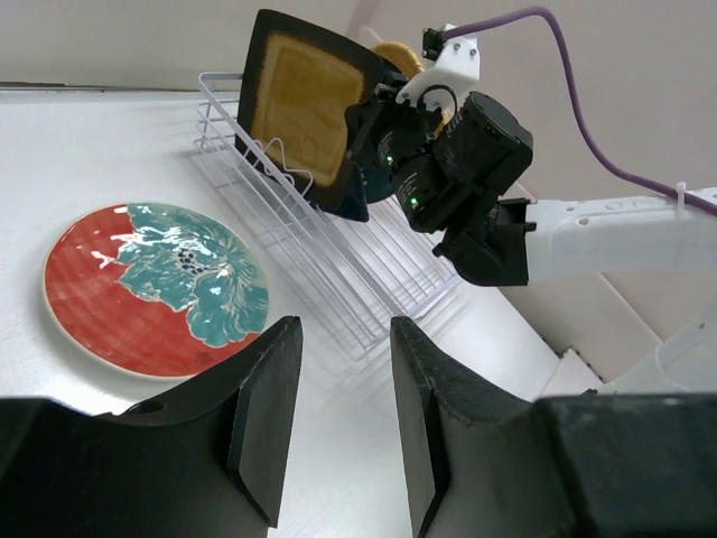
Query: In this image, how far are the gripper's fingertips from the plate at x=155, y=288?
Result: 36.5 cm
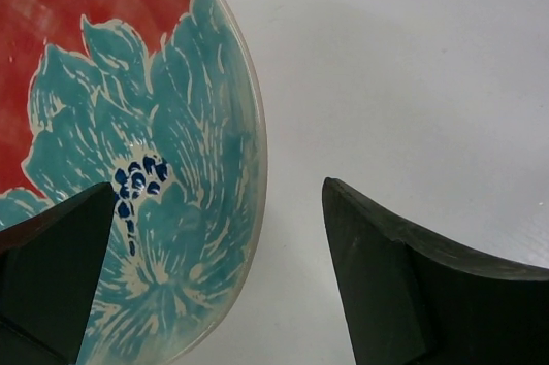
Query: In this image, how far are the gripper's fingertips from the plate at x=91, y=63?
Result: 8.5 cm
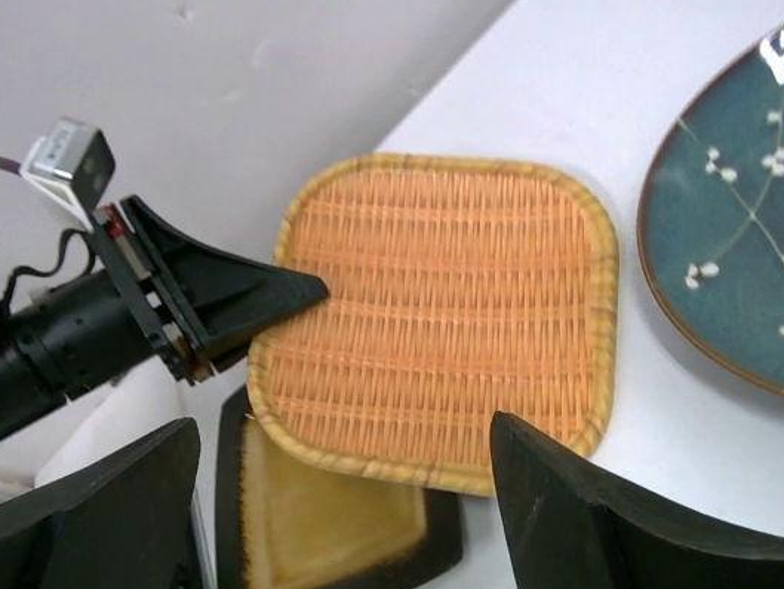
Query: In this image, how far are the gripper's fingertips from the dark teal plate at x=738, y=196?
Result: 25.5 cm
